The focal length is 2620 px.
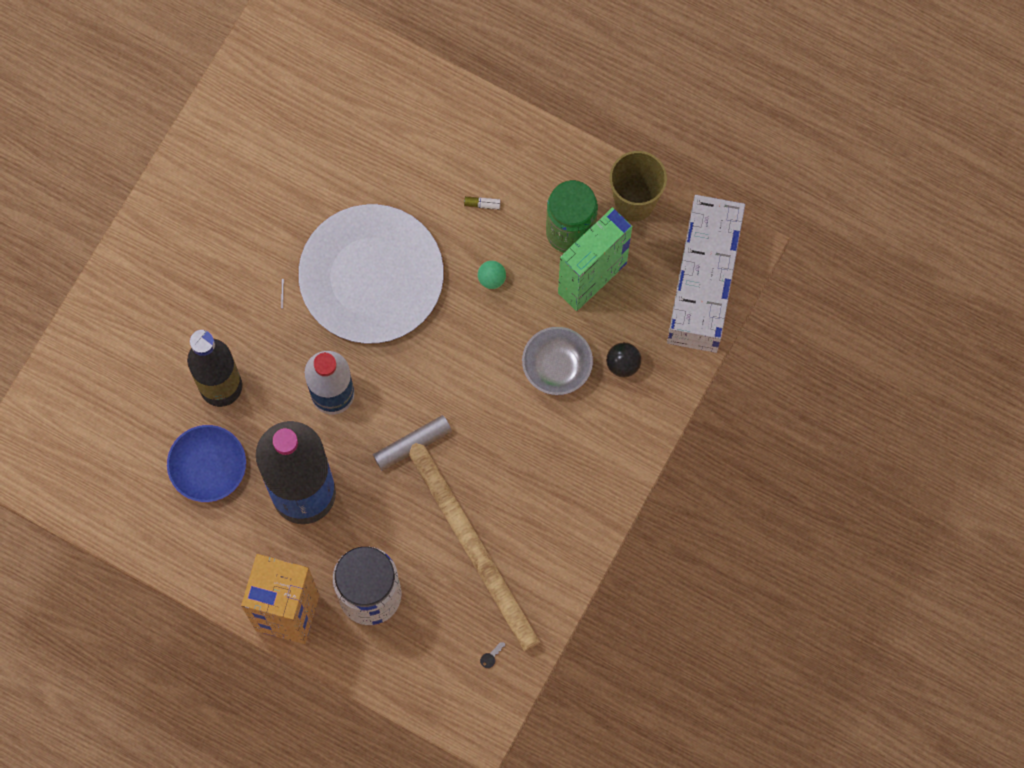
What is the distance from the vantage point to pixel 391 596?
3.417 metres

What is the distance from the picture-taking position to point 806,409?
4.307 m

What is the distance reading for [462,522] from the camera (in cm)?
354.1

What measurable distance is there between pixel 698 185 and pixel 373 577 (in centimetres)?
126.0

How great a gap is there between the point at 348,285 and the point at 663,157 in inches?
37.02

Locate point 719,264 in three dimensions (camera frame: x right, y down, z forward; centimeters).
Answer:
(28.3, -16.3, 358.1)

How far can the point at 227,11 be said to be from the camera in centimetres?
448.2

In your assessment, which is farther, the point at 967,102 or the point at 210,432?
the point at 967,102

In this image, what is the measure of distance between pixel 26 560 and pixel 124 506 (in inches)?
28.63

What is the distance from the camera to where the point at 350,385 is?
11.611ft

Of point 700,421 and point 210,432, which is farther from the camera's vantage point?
point 700,421

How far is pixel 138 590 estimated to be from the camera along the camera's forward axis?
13.877 feet

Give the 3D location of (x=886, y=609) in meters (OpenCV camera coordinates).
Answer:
(0.603, 0.363, 4.223)

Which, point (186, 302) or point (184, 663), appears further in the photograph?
point (184, 663)

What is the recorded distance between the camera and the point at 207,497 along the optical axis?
3.559 m

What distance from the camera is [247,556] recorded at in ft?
11.663

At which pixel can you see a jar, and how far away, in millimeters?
(367, 585), 3400 millimeters

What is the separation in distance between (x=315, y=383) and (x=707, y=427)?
3.285 ft
